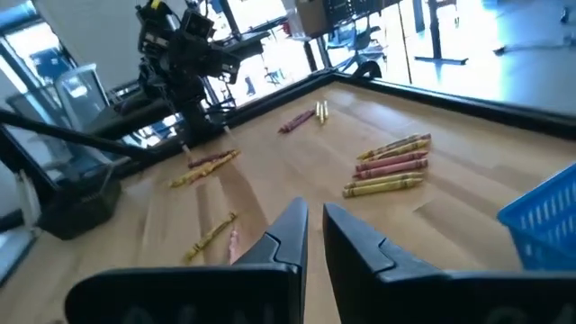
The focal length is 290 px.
To line up with the red crayon at pixel <418, 163>, the gripper must shift right.
In the wrist camera image, pointing straight at the blue basket at pixel <538, 217> requires the gripper to move down.
From the viewpoint of this photo, the red crayon at pixel <418, 163> is 0.352 m away.
